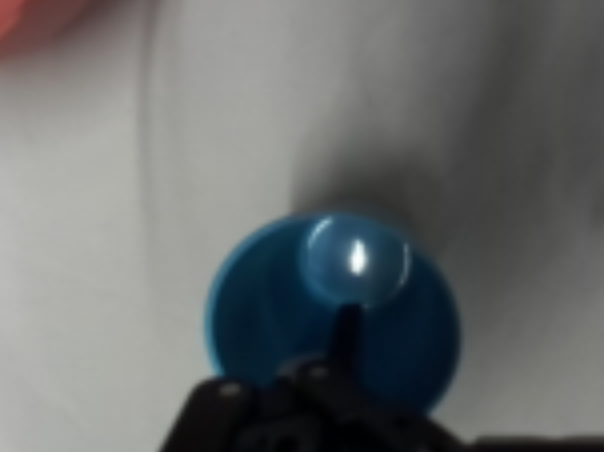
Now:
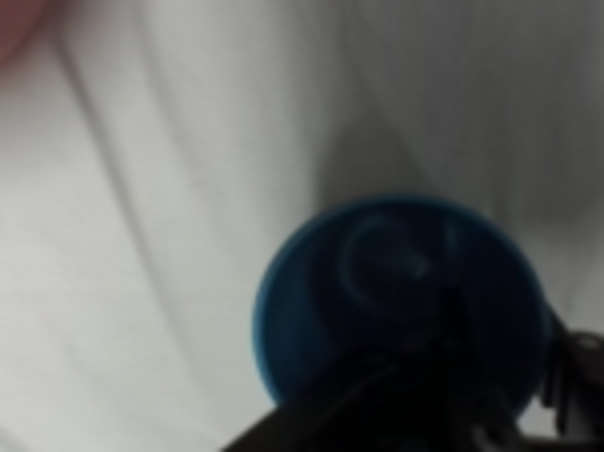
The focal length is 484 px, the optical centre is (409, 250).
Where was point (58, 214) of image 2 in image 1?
[9, 180]
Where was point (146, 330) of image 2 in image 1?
[49, 303]
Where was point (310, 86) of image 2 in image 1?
[268, 164]
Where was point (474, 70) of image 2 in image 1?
[405, 204]
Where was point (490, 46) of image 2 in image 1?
[424, 191]
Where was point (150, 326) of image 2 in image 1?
[54, 301]
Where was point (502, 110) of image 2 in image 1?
[417, 242]
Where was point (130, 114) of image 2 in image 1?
[106, 125]
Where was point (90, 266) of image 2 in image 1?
[20, 233]
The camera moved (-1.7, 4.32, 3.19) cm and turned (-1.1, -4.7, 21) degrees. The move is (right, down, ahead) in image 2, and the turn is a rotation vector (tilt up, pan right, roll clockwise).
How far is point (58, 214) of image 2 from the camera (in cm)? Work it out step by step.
Same point in image 1: (9, 180)
Lens distortion: small
Without the rotation = (9, 180) rotated by (1.1, 4.7, -21) degrees = (71, 308)
Shift in y = 308 - 214 = 94 px
Pixels from centre = 308 - 250 = 58 px
Depth = (focal length * move down - pixels from centre * move ahead) / shift = (484 * 4.32 - 58 * 3.19) / 94 = (2090.88 - 185.02) / 94 = 1905.86 / 94 = 20.3 cm
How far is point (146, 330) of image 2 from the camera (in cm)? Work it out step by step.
Same point in image 1: (49, 303)
Lens distortion: small
Without the rotation = (49, 303) rotated by (1.1, 4.7, -21) degrees = (146, 403)
Shift in y = 403 - 330 = 73 px
Pixels from centre = 403 - 250 = 153 px
Depth = (focal length * move down - pixels from centre * move ahead) / shift = (484 * 4.32 - 153 * 3.19) / 73 = (2090.88 - 488.07) / 73 = 1602.81 / 73 = 22.0 cm
